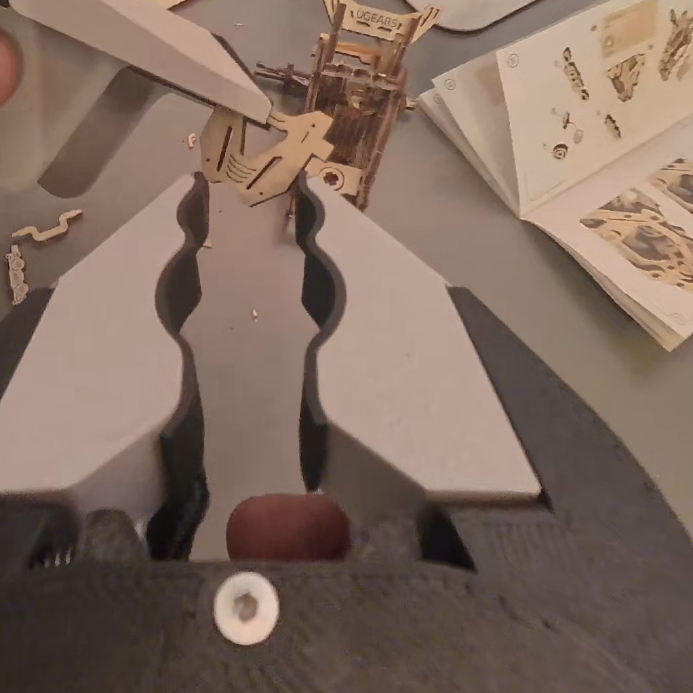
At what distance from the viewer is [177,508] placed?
21.9cm

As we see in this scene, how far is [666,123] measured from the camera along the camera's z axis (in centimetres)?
33.5

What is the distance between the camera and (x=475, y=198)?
29.5 centimetres

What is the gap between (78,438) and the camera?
2.66 inches

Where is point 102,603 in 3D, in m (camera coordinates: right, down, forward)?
(-0.023, 0.022, 0.053)

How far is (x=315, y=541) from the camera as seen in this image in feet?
0.684

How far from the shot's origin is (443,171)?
29.5 cm

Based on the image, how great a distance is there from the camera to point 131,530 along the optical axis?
62 millimetres

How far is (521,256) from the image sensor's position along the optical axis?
11.51 inches

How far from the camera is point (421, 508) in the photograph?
70 millimetres
